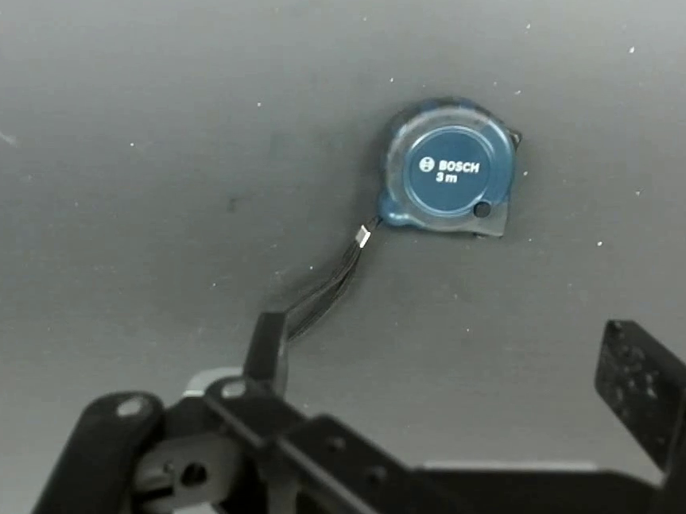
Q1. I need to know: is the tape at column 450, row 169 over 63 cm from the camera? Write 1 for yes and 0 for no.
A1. 0

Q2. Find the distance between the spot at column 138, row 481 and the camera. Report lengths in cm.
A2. 9.3 cm

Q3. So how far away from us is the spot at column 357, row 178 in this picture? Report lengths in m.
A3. 0.300 m

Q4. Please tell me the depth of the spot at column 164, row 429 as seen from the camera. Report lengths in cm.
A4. 10.7 cm

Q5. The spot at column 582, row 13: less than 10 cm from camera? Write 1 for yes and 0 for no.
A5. 0

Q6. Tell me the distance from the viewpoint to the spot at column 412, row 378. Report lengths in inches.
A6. 13.3 in

